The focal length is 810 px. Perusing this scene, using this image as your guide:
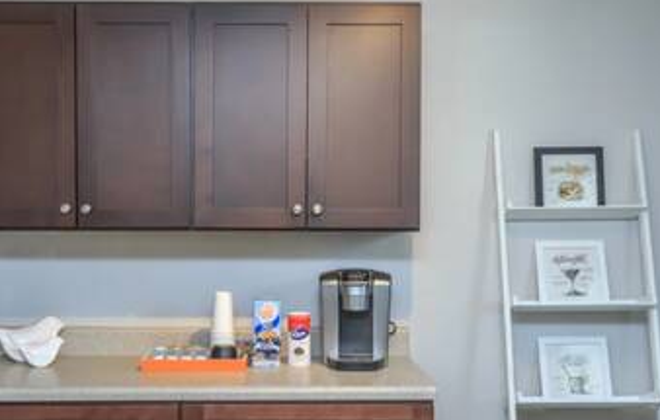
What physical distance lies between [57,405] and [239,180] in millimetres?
899

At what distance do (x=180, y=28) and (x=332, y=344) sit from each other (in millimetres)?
1151

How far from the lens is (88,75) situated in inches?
102

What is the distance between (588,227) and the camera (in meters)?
3.01

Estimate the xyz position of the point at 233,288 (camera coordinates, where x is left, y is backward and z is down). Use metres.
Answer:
(0.36, -2.93, 0.29)

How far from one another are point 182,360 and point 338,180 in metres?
0.78

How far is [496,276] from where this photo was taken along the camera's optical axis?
2.99m

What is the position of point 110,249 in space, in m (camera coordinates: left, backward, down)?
(0.81, -2.91, 0.14)

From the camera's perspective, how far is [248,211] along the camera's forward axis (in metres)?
2.63

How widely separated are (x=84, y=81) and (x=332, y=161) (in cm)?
84

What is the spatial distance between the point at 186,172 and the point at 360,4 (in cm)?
78

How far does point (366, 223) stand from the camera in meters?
2.65

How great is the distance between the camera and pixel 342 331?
8.79 ft

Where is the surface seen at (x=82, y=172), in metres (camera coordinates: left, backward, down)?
(0.80, -2.59, -0.12)

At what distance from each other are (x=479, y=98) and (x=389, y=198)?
623 millimetres

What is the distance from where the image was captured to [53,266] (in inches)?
114

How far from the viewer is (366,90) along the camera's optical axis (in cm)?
266

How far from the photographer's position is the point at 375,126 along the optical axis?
2.65 metres
